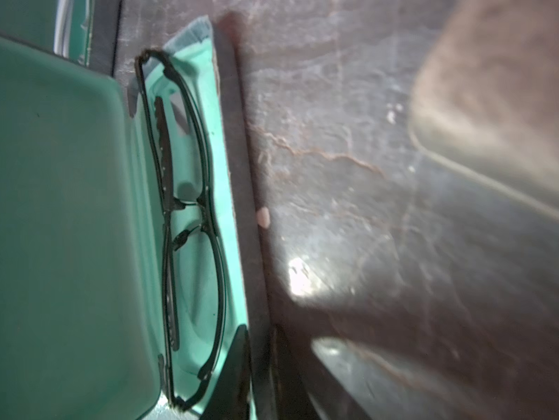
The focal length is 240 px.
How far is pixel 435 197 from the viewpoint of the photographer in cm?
7.1

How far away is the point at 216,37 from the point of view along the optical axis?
100 mm

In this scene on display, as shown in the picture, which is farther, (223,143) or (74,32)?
(74,32)

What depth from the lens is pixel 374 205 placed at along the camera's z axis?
7.9 centimetres

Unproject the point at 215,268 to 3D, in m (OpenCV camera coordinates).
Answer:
(-0.031, 0.026, 0.111)

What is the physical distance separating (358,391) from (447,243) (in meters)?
0.06

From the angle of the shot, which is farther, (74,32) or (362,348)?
(74,32)

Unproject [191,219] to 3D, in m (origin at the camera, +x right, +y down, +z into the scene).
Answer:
(-0.045, 0.004, 0.116)

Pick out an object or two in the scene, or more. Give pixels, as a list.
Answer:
- tray (218, 152)
- glasses (182, 236)

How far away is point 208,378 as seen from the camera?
0.11 metres

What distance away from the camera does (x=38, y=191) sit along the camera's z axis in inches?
3.58

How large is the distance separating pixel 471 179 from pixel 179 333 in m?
0.14

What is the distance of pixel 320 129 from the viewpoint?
0.09 m

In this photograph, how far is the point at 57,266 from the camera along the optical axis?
93 mm

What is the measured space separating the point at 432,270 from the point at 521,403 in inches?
1.29

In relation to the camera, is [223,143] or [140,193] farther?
[140,193]

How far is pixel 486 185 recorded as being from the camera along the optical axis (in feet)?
0.21

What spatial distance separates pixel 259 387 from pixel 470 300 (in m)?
0.07
